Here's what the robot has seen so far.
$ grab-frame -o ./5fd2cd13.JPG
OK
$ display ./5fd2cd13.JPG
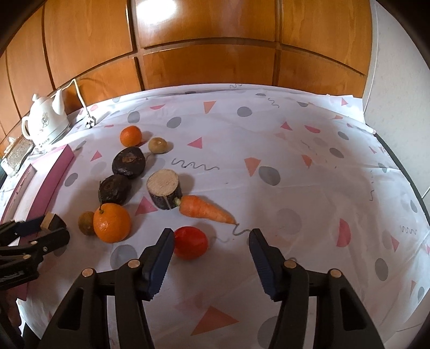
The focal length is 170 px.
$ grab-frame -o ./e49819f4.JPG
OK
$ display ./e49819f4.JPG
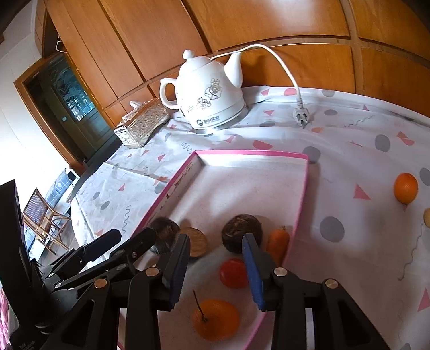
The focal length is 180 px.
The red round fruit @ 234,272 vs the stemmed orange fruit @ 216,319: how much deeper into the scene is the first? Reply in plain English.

It's 1.4 inches farther away.

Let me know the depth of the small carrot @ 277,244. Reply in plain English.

It's about 5.8 inches away.

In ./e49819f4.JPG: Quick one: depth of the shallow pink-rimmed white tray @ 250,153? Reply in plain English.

About 9.7 inches.

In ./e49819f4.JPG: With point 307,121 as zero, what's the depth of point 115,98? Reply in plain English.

25.1 inches farther.

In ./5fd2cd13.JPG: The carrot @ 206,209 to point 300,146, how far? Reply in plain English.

approx 7.7 inches

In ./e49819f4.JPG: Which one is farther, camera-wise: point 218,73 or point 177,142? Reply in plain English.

Probably point 177,142.

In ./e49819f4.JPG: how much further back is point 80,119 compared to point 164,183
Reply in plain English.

It's 112.0 inches deeper.

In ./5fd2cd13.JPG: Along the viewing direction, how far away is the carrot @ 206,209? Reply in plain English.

Around 6.1 inches.

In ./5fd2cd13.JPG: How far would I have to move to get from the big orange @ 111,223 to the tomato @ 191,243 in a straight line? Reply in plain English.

About 2.9 inches.

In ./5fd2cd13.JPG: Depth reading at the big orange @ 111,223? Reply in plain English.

Maybe 5.0 inches.

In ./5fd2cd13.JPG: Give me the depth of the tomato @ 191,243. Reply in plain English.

Somewhere near 5.0 inches.

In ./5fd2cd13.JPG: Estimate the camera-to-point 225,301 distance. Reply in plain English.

4.2 inches from the camera.

